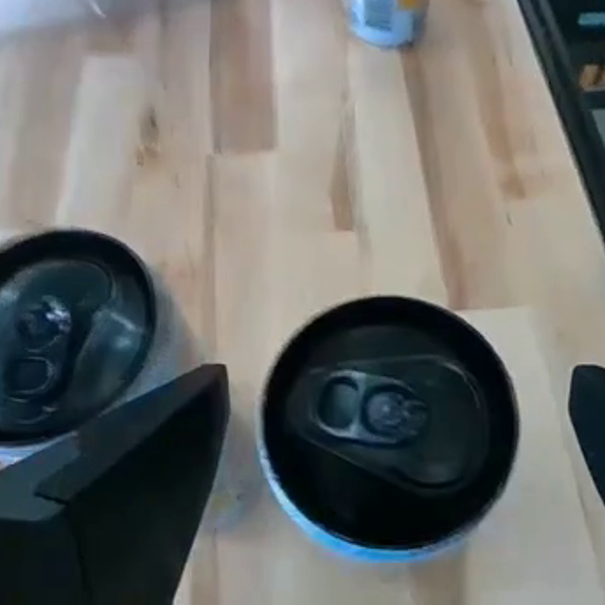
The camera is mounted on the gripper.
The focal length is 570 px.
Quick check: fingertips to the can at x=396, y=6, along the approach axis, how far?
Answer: 31.3 centimetres
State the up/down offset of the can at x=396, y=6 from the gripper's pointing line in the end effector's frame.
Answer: 10.5 centimetres up
